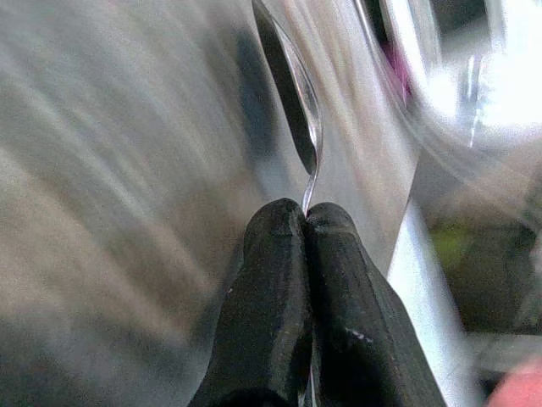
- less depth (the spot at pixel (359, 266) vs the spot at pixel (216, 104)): the spot at pixel (359, 266)
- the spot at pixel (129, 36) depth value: 8.4 centimetres
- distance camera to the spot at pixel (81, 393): 6.3 centimetres
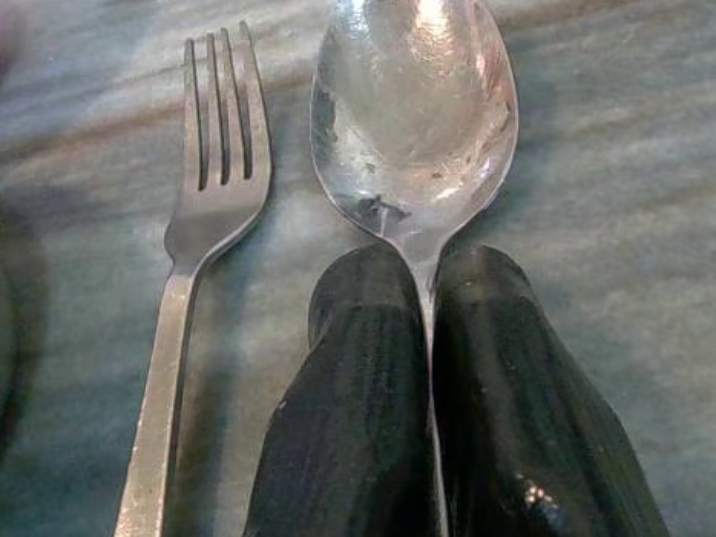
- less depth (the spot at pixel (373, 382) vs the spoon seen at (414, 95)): the spot at pixel (373, 382)
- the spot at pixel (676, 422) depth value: 8.6 centimetres
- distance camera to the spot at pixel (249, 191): 13.1 centimetres
